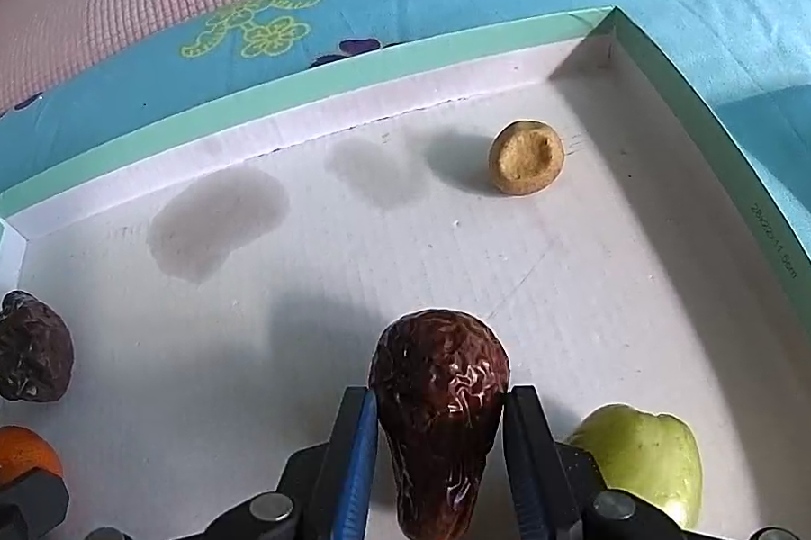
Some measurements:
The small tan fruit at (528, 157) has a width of 25mm.
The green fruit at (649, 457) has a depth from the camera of 104mm.
